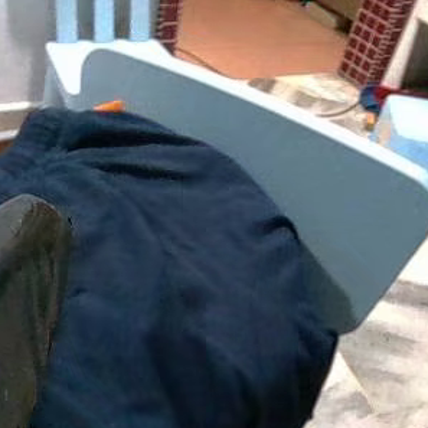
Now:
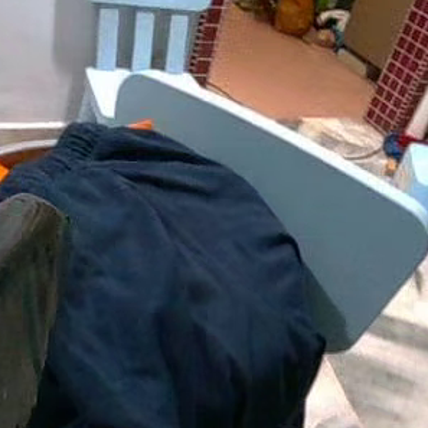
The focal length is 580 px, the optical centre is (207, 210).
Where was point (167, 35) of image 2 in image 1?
[129, 1]
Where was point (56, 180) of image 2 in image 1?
[20, 180]
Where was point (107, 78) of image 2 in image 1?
[69, 52]
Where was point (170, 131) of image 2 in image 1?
[143, 110]
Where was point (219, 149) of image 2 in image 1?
[199, 125]
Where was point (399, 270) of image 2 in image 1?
[407, 245]
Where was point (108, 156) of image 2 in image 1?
[77, 145]
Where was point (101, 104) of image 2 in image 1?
[66, 82]
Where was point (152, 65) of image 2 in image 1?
[115, 35]
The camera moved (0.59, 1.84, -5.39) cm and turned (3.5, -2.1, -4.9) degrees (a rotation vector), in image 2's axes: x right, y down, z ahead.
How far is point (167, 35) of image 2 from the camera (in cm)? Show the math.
Match in image 1: (129, 1)
Lens distortion: small
With the camera's turn undone = (129, 1) rotated by (-3.5, 2.1, 4.9) degrees = (168, 36)
Parallax in x = 168 − 167 = 1 px, too small to triangulate
Depth by eye ≈ 152.6 cm
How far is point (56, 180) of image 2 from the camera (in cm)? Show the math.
Match in image 1: (20, 180)
Lens distortion: small
With the camera's turn undone = (20, 180) rotated by (-3.5, 2.1, 4.9) degrees = (45, 201)
Parallax in y = 201 − 180 = 21 px
Pixels from centre = 201 − 210 = -9 px
Depth = (focal length × move down − pixels from centre × move ahead) ÷ parallax = (580 × 1.84 − (-9) × (-5.39)) ÷ 21 = (1067.2 − 48.51) ÷ 21 = 1018.69 ÷ 21 = 48.5 cm
